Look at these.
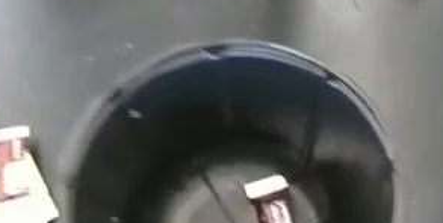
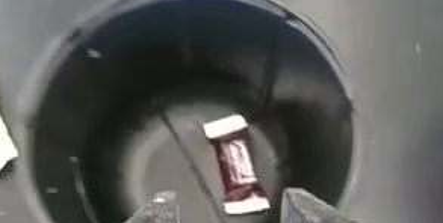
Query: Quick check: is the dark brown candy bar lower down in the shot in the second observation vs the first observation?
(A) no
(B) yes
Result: (A)
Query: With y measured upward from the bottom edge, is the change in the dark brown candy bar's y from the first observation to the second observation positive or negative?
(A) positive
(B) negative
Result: (A)
